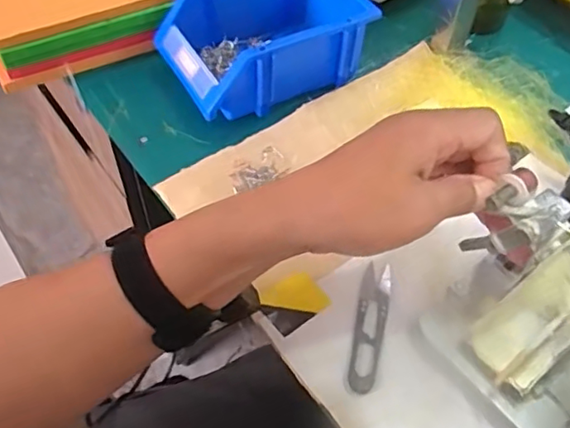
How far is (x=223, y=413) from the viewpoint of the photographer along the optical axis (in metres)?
0.609

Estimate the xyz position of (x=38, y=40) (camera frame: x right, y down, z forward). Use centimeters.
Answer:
(-22.9, -16.1, 54.9)

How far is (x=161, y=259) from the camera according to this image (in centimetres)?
32.1

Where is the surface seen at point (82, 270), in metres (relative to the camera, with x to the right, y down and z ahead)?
(-0.113, 0.031, 0.331)

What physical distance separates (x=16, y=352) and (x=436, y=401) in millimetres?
263

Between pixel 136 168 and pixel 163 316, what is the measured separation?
0.792 feet

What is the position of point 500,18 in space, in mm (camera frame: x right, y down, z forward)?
(247, -223, 658)

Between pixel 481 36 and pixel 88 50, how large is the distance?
1.374 ft

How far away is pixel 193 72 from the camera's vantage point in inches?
21.47

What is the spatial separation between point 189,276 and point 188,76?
28.0cm

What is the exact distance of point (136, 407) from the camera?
582 mm

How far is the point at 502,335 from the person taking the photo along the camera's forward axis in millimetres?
397

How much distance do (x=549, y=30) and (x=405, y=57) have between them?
0.617 feet

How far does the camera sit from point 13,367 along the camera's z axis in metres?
0.321

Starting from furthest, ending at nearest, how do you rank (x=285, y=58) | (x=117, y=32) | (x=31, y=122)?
(x=31, y=122), (x=117, y=32), (x=285, y=58)

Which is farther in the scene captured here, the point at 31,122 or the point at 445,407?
the point at 31,122

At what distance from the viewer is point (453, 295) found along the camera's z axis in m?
0.415

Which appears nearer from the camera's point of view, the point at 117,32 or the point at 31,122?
the point at 117,32

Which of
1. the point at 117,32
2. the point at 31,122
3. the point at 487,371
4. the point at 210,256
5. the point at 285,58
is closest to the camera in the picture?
the point at 210,256

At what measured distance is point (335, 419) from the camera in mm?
389

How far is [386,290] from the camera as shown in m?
0.441

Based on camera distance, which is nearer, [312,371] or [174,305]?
[174,305]

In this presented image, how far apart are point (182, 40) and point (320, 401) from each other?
0.356 m
